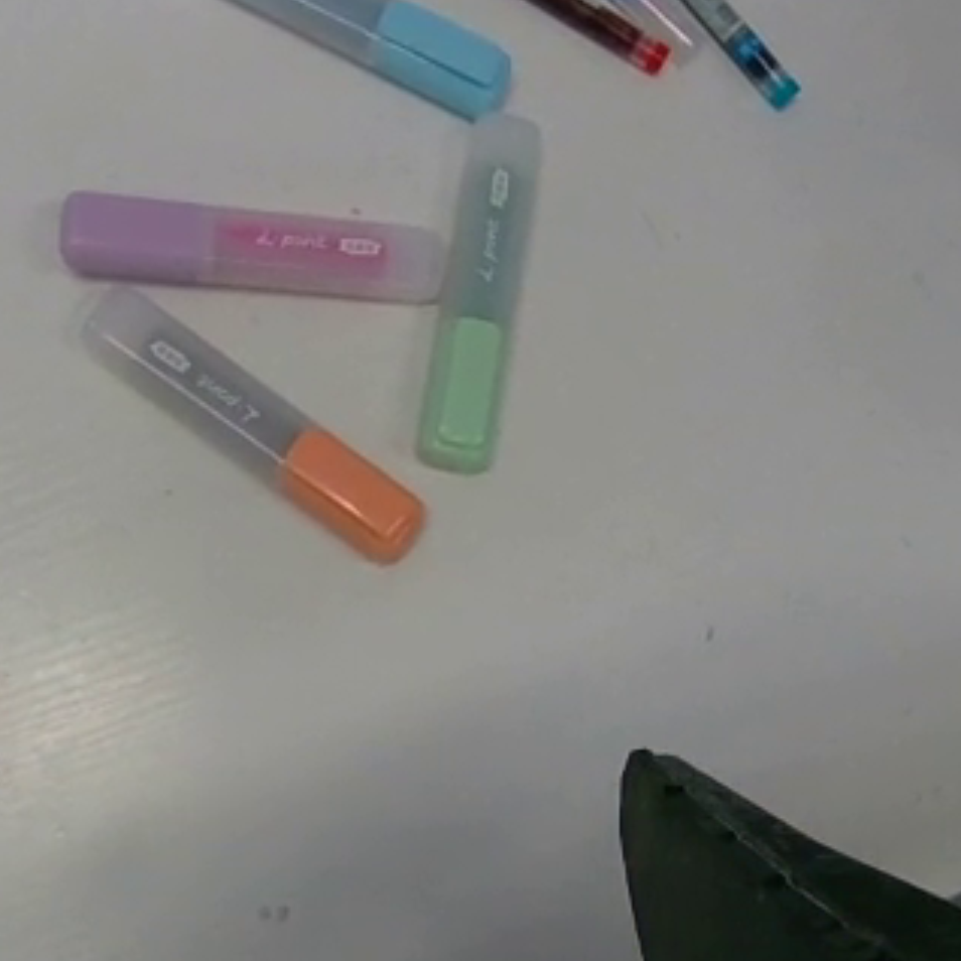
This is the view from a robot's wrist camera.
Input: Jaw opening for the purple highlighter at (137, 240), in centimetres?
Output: Roughly 2.3 centimetres.
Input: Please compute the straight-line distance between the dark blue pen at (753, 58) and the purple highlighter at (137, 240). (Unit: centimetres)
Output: Roughly 22.3 centimetres.
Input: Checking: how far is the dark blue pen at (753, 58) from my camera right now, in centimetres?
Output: Roughly 40.4 centimetres.
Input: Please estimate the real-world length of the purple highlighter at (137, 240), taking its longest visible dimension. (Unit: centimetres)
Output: Roughly 11.8 centimetres.
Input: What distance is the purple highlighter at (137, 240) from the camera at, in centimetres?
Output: Roughly 35.5 centimetres.
